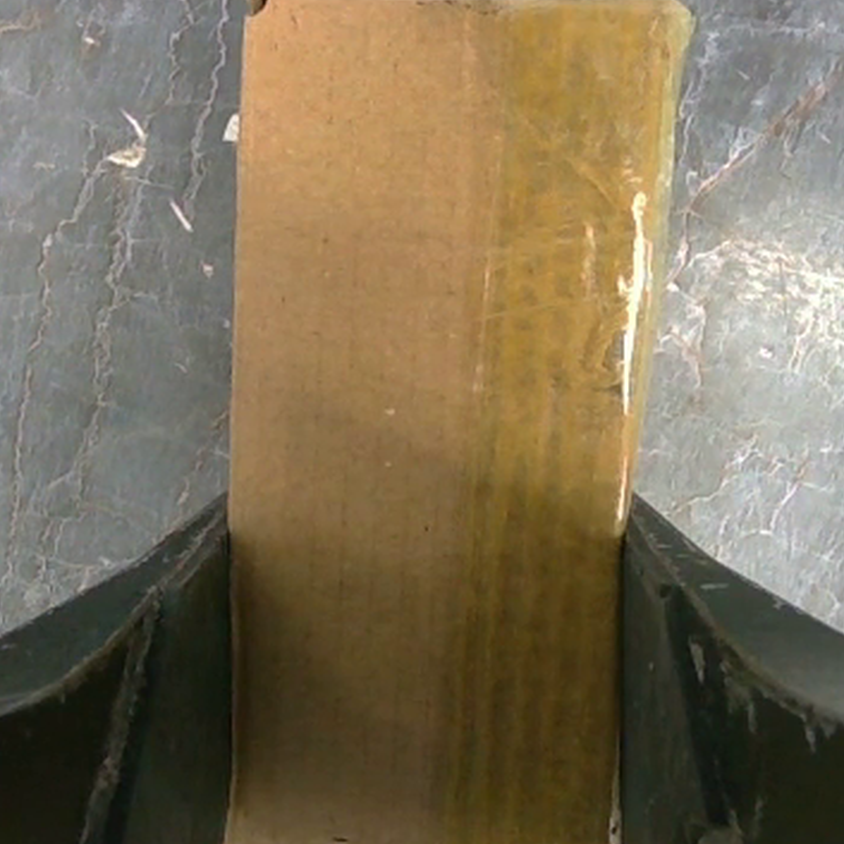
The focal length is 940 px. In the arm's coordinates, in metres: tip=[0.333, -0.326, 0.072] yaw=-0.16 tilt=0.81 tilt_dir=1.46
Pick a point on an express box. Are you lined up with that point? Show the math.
Express box: at (436, 412)
Going straight down, the gripper lands at: (423, 512)
Gap right in the image ≈ 0.003 m
Gap up in the image ≈ 0.018 m
Image right, in the arm's axes = (cos(yaw), sin(yaw)) = (cos(-0.16), sin(-0.16)) = (0.987, -0.159)
Image up, in the arm's axes = (-sin(yaw), cos(yaw)) = (0.159, 0.987)
Move = gap right * image right + gap up * image up = 0.003 * (0.987, -0.159) + 0.018 * (0.159, 0.987) = (0.006, 0.017) m
New position = tip + move = (0.333, -0.326) + (0.006, 0.017) = (0.339, -0.309) m
Distance to move = sqrt(0.006^2 + 0.017^2) = 0.018 m
Lined up (within 0.02 m)? 0.018 < 0.02, so yes
